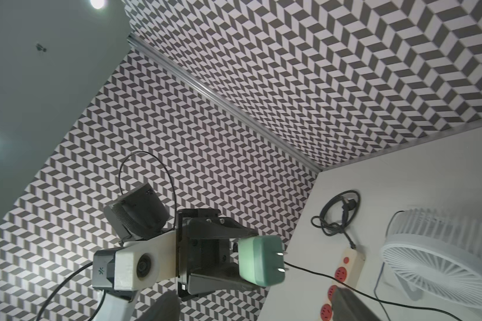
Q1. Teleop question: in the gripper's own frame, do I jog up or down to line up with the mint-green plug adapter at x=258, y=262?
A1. down

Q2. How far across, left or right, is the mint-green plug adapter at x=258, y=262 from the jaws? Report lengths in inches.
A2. 0.6 to the right

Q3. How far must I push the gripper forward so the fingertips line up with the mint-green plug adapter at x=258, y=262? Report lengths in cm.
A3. 7.0

